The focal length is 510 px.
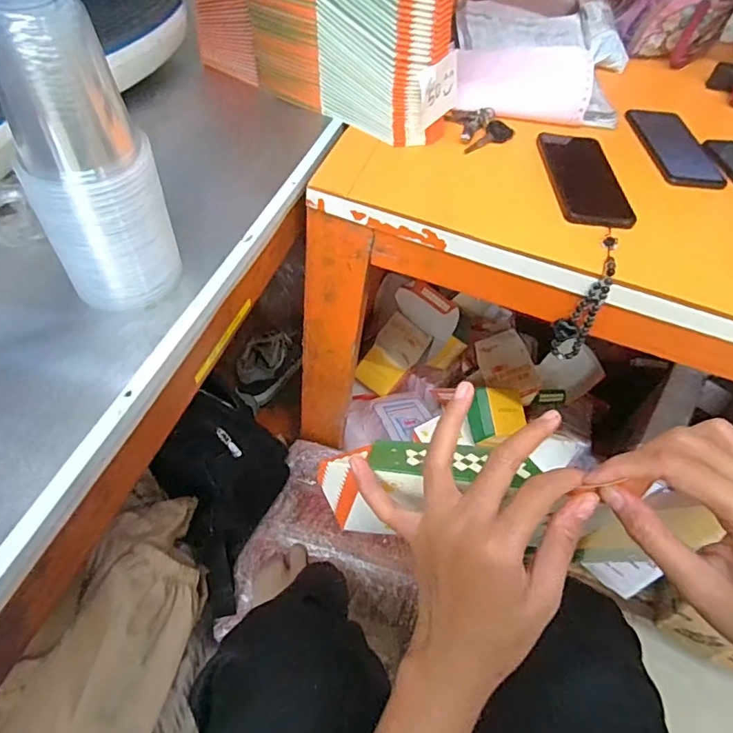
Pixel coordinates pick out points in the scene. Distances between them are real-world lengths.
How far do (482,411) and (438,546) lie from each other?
0.721 meters

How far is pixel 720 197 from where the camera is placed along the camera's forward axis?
632 millimetres

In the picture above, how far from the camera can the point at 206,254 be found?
0.468 m

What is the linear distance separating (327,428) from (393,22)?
59.3 cm

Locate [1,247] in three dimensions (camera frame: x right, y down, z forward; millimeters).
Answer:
(-323, -106, 437)

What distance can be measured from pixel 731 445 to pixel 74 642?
595mm

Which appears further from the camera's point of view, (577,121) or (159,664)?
(577,121)

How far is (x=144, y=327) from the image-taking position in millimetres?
409

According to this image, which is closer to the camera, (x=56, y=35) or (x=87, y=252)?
(x=56, y=35)

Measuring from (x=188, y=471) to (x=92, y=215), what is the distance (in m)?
0.459

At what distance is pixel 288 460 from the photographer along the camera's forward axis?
882 mm

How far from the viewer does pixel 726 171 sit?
2.133 ft

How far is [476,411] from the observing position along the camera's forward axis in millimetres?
977

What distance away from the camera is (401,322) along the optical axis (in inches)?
46.99

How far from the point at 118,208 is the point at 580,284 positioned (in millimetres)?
429

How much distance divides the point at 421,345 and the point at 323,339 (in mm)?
502

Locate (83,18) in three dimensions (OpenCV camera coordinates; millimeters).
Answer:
(-166, -204, 286)

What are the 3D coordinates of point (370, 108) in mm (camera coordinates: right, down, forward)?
(4, -295, 576)

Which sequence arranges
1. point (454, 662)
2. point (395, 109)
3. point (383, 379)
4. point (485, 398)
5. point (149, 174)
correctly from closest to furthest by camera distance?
point (454, 662) < point (149, 174) < point (395, 109) < point (485, 398) < point (383, 379)

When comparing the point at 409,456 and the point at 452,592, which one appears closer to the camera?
the point at 452,592

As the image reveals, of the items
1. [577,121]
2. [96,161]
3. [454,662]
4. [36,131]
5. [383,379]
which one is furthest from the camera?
[383,379]

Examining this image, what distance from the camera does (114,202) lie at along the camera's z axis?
0.368 m

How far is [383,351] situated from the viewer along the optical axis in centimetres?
111.2
